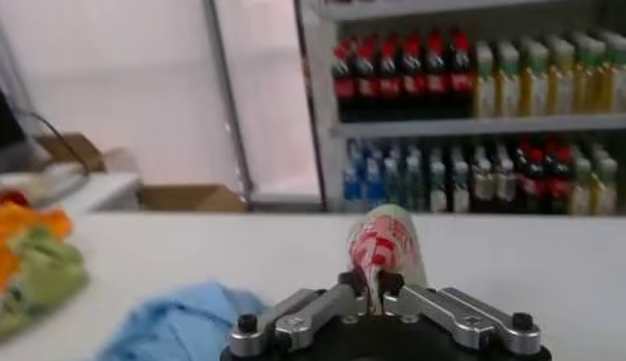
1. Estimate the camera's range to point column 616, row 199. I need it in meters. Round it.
1.20 meters
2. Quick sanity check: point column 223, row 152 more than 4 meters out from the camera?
No
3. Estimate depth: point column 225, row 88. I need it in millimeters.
2032 millimeters
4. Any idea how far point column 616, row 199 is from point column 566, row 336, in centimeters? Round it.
106 centimeters
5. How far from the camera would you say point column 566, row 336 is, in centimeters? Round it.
39 centimeters
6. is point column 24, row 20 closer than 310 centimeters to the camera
Yes
